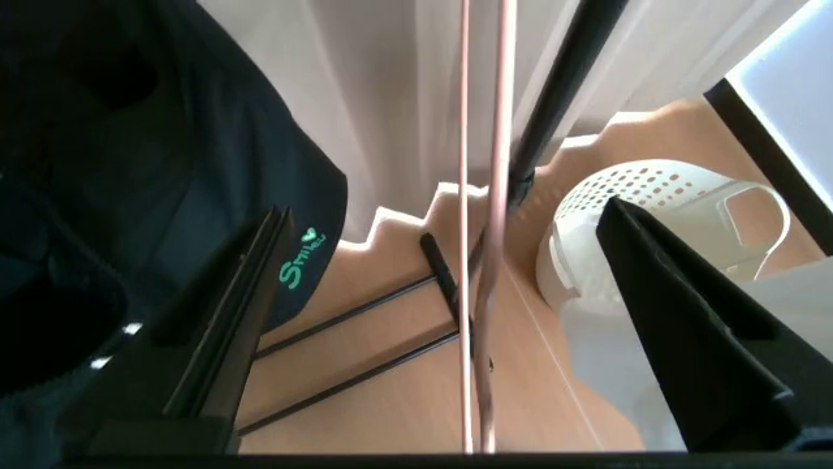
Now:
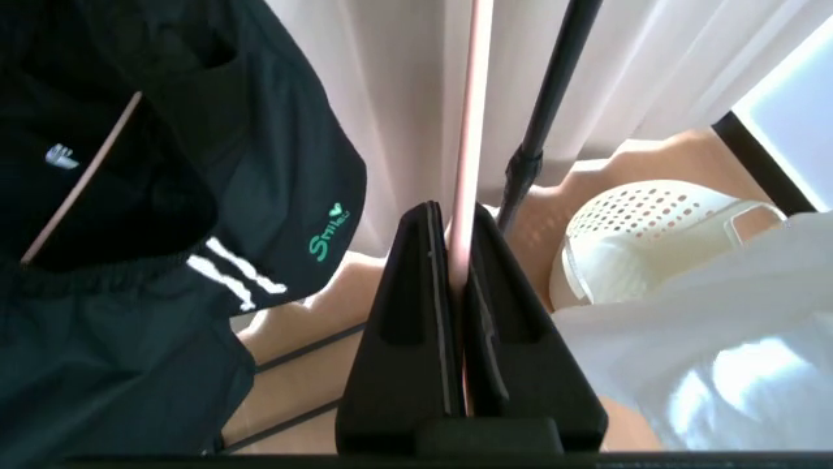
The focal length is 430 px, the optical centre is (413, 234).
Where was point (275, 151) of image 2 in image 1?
[229, 176]
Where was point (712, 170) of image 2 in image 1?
[703, 140]
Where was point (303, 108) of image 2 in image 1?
[259, 124]
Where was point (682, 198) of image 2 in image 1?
[674, 177]
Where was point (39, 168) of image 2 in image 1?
out of view
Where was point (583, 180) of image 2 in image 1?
[572, 157]
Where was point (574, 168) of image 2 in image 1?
[564, 145]
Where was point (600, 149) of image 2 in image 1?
[591, 125]
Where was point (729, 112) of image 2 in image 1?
[722, 80]
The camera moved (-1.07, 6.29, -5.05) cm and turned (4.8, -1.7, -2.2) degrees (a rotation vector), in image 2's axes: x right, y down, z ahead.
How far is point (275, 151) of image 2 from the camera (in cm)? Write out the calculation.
Match in image 1: (229, 176)
Lens distortion: small
Corrected for the turn = (229, 176) rotated by (-4.8, 1.7, 2.2) degrees = (247, 206)
Disparity in y = 206 - 151 = 55 px
Pixels from centre = 206 - 234 = -28 px
Depth = (focal length * move down - pixels from centre * move ahead) / disparity = (430 * 6.29 - (-28) * (-5.05)) / 55 = (2704.7 - 141.4) / 55 = 2563.3 / 55 = 46.6 cm
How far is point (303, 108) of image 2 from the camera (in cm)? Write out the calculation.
Match in image 1: (259, 124)
Lens distortion: small
Corrected for the turn = (259, 124) rotated by (-4.8, 1.7, 2.2) degrees = (279, 157)
Disparity in y = 157 - 108 = 49 px
Pixels from centre = 157 - 234 = -77 px
Depth = (focal length * move down - pixels from centre * move ahead) / disparity = (430 * 6.29 - (-77) * (-5.05)) / 49 = (2704.7 - 388.85) / 49 = 2315.85 / 49 = 47.3 cm
